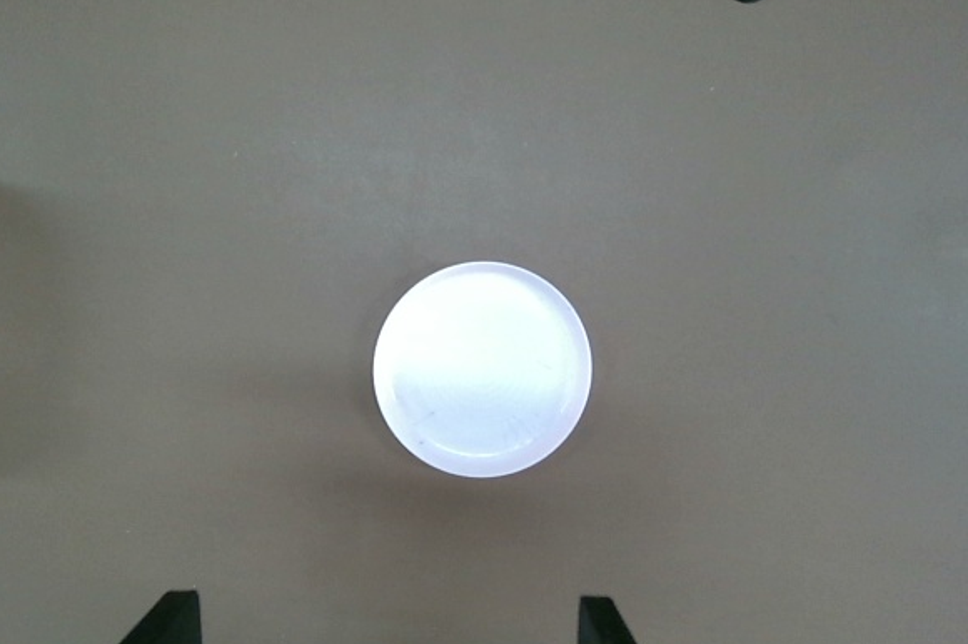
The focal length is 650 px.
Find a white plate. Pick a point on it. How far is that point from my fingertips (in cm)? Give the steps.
Where the fingertips would meet: at (395, 611), depth ~ 16.4 cm
White plate: at (483, 372), depth ~ 55.5 cm
Forward = object depth - fingertip depth = 55.5 - 16.4 = 39.1 cm
Right of the fingertips ~ 4.9 cm
Down from the fingertips ~ -6.3 cm
Total distance = sqrt(forward**2 + right**2 + down**2) = sqrt(39.1**2 + 4.9**2 + (-6.3)**2) = 39.9 cm
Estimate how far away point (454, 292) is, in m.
0.539
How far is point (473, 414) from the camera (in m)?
0.561
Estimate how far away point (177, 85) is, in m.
0.521
